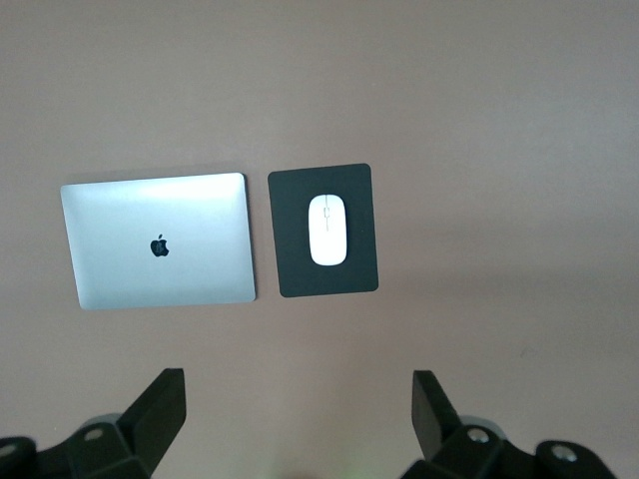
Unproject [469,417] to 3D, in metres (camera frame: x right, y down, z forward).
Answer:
(0.257, 0.304, 0.671)

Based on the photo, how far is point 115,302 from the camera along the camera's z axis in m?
0.651

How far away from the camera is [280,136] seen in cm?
60.7

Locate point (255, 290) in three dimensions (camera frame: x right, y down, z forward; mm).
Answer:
(-111, 78, 639)

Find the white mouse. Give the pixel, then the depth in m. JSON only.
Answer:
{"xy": [328, 230], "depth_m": 0.623}

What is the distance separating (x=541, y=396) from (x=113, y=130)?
842mm

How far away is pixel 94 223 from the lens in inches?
24.76

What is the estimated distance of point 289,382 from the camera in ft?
2.206

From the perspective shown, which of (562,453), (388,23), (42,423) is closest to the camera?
(562,453)

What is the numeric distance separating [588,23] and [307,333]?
0.644 metres

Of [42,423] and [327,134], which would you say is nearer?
[327,134]

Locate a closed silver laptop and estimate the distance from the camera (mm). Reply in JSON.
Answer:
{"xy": [160, 239], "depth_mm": 629}

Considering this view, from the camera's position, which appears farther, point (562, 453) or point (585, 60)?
point (585, 60)

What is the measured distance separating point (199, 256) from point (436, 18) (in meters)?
0.520

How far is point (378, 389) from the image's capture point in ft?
2.198

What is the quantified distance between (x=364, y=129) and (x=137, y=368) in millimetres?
563

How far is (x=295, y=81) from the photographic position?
59.3 centimetres

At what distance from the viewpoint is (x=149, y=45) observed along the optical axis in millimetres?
591

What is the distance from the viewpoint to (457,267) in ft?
2.075
